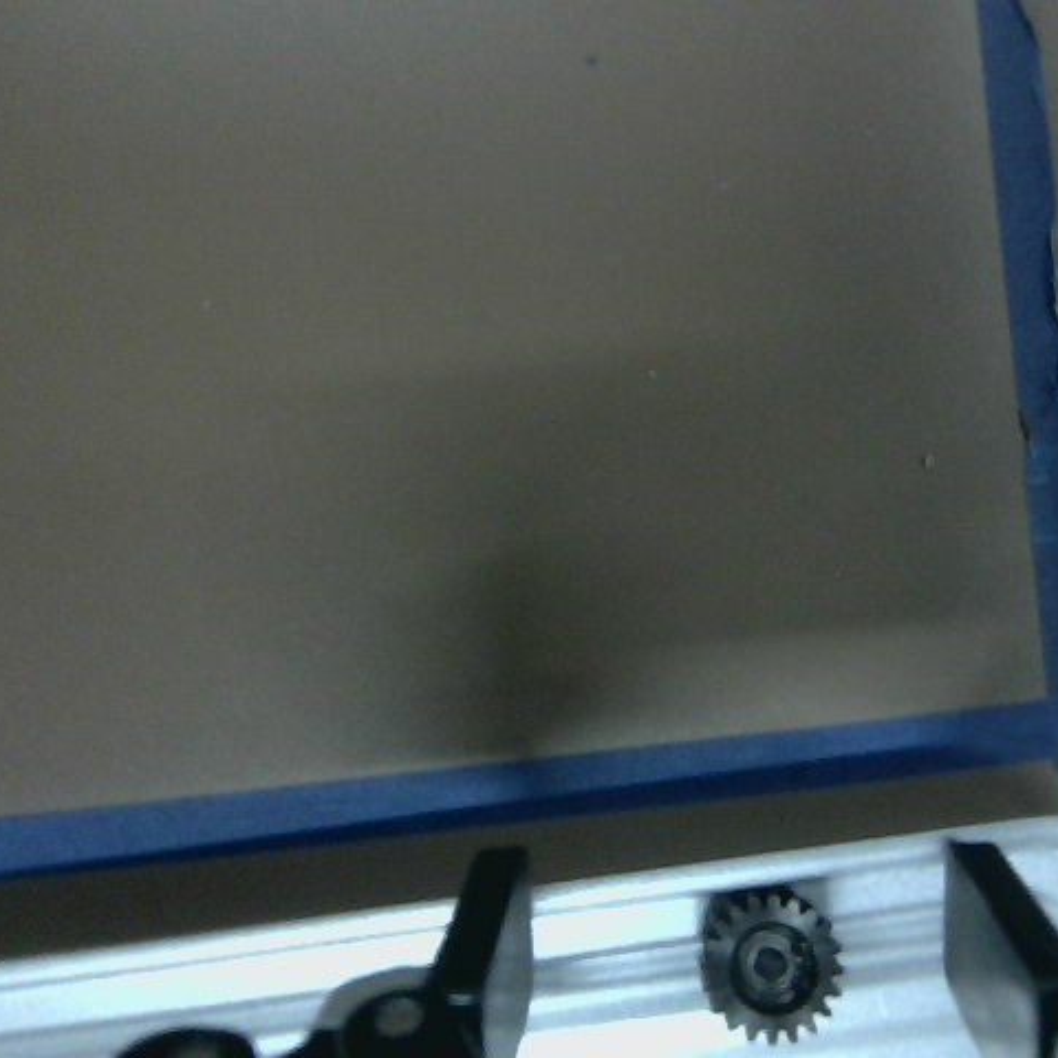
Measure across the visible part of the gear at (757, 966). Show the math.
Real size ≈ 2.1 cm
Endpoints: (702, 966), (840, 966)
Size in pixels = 840 − 702 = 138 px
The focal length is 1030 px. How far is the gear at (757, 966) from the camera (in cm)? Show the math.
Distance from the camera = focal length × real size ÷ size in pixels = 1030 × 2.1 ÷ 138 = 15.7 cm
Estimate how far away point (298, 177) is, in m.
0.16
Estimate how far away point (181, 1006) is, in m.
0.16
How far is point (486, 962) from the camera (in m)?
0.12
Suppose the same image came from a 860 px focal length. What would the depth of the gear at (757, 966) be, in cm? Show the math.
Distance from the camera = focal length × real size ÷ size in pixels = 860 × 2.1 ÷ 138 = 13.1 cm
